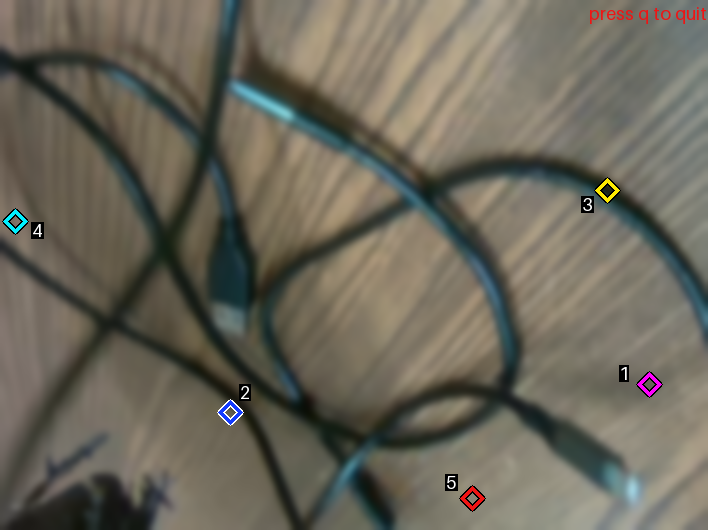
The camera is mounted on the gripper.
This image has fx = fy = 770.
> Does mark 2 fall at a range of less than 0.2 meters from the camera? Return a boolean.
False
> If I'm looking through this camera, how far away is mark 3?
0.191 meters.
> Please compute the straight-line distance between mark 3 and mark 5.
0.151 meters.
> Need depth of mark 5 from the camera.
0.294 meters.
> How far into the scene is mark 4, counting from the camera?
0.350 meters.
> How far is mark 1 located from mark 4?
0.268 meters.
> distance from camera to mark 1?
0.218 meters.
